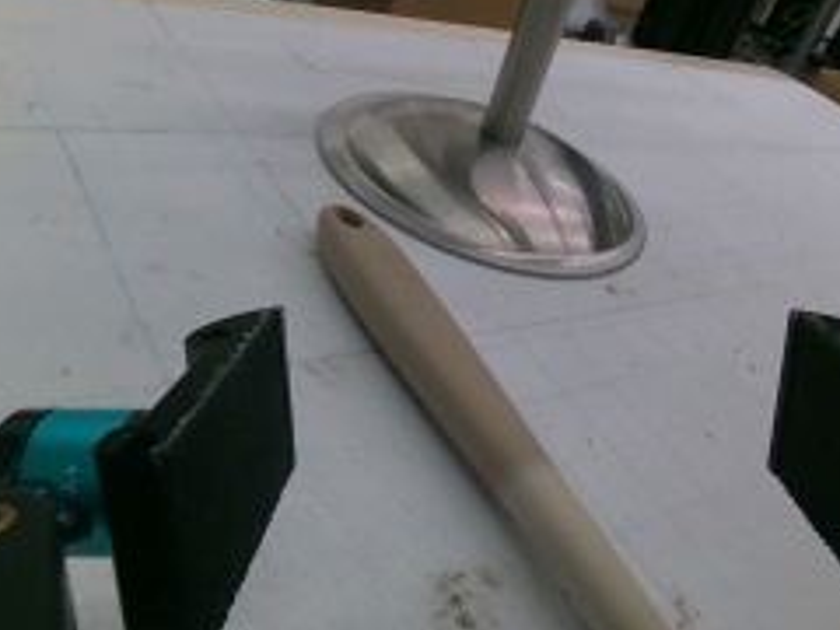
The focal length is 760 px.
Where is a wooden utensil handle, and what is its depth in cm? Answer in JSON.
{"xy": [407, 320], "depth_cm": 21.1}
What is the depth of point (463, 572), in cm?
17.1
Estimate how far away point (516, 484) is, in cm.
17.8
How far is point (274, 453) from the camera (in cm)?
9.8
